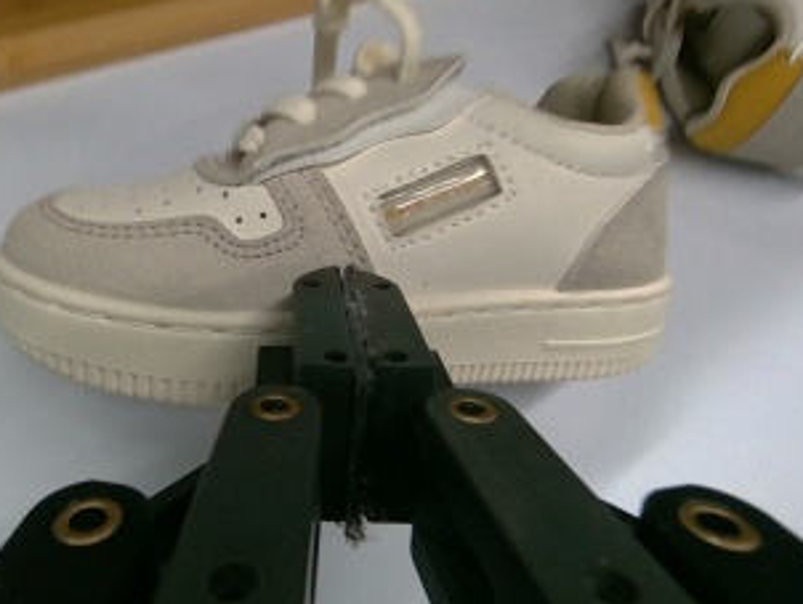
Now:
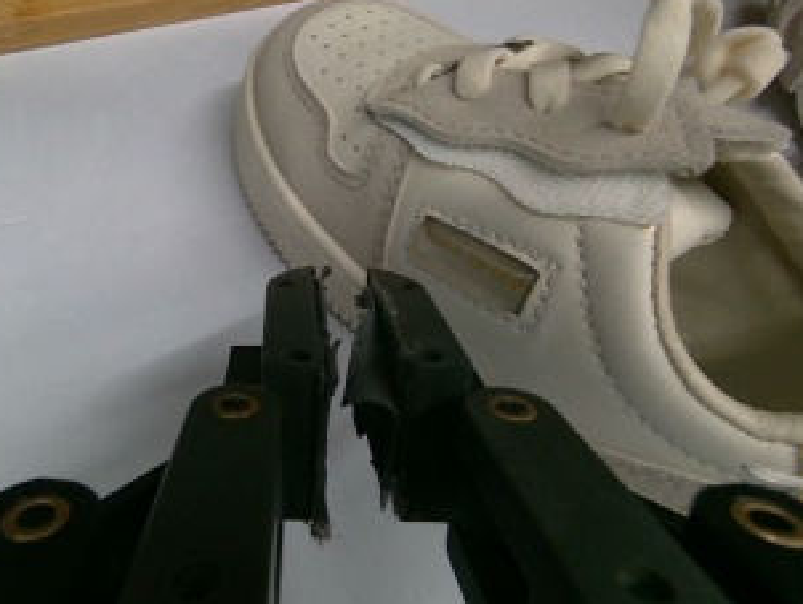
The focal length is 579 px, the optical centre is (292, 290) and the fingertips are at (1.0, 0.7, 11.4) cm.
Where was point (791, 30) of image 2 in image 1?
[651, 27]
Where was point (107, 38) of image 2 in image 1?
[81, 77]
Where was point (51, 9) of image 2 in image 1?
[35, 58]
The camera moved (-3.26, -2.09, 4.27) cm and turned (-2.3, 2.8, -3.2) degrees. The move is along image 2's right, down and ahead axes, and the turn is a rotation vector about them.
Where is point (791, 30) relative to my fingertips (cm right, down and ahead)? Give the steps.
Match in image 1: (651, 27)
Lens distortion: small
Corrected for the turn = (651, 27) rotated by (2.3, -2.8, 3.2) degrees = (633, 26)
Disparity in x = 633 - 791 = -158 px
Pixels from centre = 633 - 292 = 341 px
Depth = (focal length * move right - pixels from centre * move ahead) / disparity = (579 * (-3.26) - 341 * 4.27) / (-158) = (-1887.54 - 1456.07) / (-158) = -3343.61 / (-158) = 21.2 cm
Right of the camera ~ 18.4 cm
Down from the camera ~ -9.6 cm
Offset = (right, down, depth) - fingertips = (18.4, -9.6, 21.2) - (1.0, 0.7, 11.4) = (17.4, -10.3, 9.8) cm
If I closed now, would that point be between the fingertips? no
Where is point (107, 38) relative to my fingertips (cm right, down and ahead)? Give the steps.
Match in image 1: (81, 77)
Lens distortion: small
Corrected for the turn = (81, 77) rotated by (2.3, -2.8, 3.2) degrees = (58, 33)
Disparity in x = 58 - 107 = -49 px
Pixels from centre = 58 - 292 = -234 px
Depth = (focal length * move right - pixels from centre * move ahead) / disparity = (579 * (-3.26) - (-234) * 4.27) / (-49) = (-1887.54 - (-999.18)) / (-49) = -888.36 / (-49) = 18.1 cm
Right of the camera = (x - centre x) * depth / focal length = (107 - 292) * 18.1 / 579 = -5.8 cm
Down from the camera = (y - centre y) * depth / focal length = (38 - 290) * 18.1 / 579 = -7.9 cm
Offset = (right, down, depth) - fingertips = (-5.8, -7.9, 18.1) - (1.0, 0.7, 11.4) = (-6.8, -8.6, 6.7) cm
If I closed now, would that point be between the fingertips? no
